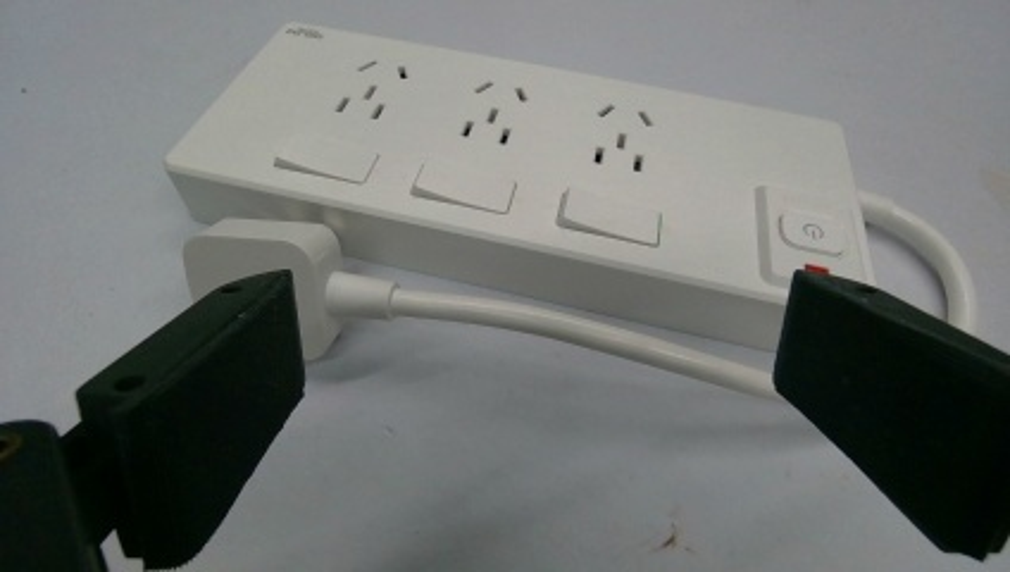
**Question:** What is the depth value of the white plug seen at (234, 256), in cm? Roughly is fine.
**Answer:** Around 13 centimetres.

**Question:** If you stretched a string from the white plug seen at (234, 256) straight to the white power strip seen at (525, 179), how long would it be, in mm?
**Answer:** It comes to 84 millimetres.

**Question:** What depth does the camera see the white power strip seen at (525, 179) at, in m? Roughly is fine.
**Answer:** It's about 0.16 metres away.

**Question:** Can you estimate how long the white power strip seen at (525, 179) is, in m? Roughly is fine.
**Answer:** About 0.21 metres.

